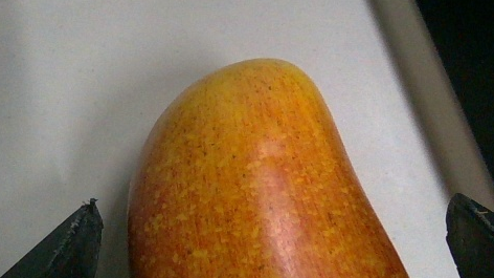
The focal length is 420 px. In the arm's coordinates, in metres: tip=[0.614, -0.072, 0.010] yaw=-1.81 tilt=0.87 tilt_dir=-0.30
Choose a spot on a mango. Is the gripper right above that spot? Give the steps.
Mango: at (267, 263)
Spot straight below the gripper: (271, 219)
Error right in the picture ≈ -0.005 m
Error up in the picture ≈ -0.009 m
Picture right, in the arm's axes = (cos(yaw), sin(yaw)) = (cos(-1.81), sin(-1.81)) = (-0.237, -0.972)
Picture up, in the arm's axes = (-sin(yaw), cos(yaw)) = (0.972, -0.237)
Move = error right × picture right + error up × picture up = -0.005 × (-0.237, -0.972) + (-0.009) × (0.972, -0.237) = (-0.008, 0.007) m
Goal = tip + move = (0.614, -0.072) + (-0.008, 0.007) = (0.606, -0.065) m
Length of the move = √((-0.008)² + 0.007²) = 0.011 m
Lined up (within 0.02 m)? 0.011 < 0.02, so yes
